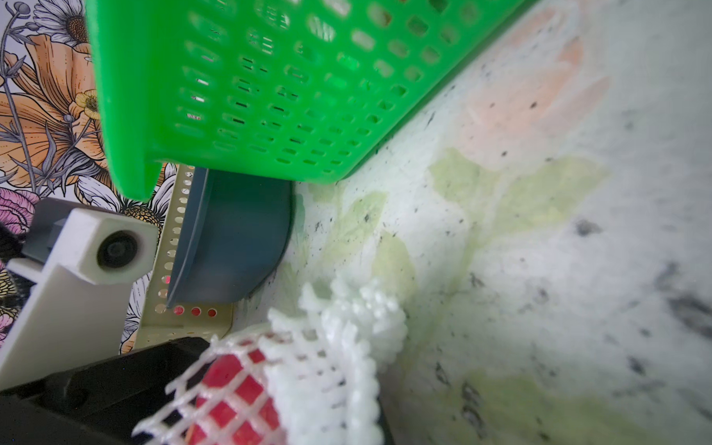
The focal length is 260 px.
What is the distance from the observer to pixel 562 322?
64mm

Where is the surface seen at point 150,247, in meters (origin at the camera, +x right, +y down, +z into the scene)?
(-0.122, 0.014, 0.154)

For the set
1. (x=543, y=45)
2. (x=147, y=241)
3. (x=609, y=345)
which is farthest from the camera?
(x=147, y=241)

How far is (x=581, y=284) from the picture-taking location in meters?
0.063

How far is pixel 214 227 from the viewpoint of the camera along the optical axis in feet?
0.535

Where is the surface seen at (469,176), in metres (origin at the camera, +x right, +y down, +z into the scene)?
(0.040, -0.015, 0.093)

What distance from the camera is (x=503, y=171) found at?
84 millimetres

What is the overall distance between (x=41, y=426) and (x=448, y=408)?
0.435 feet

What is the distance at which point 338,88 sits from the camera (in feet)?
0.304

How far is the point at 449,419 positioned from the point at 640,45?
10.5 cm

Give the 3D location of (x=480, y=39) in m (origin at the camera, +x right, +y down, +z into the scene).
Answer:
(0.042, -0.057, 0.091)

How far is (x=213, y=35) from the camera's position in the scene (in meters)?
0.068

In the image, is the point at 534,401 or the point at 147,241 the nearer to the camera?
the point at 534,401

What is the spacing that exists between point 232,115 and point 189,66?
1.9 centimetres

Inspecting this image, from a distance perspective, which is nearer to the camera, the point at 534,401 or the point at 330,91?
the point at 534,401

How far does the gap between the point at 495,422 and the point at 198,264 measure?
0.577 feet

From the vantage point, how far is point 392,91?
0.330 ft

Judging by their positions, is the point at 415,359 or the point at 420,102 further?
the point at 420,102

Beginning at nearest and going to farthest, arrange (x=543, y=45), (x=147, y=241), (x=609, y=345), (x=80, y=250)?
(x=609, y=345) < (x=543, y=45) < (x=80, y=250) < (x=147, y=241)

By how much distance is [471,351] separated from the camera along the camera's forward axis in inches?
3.11

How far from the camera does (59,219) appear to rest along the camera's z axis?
123 millimetres

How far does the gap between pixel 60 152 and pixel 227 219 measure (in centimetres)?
61.0

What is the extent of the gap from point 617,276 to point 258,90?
10.6 centimetres
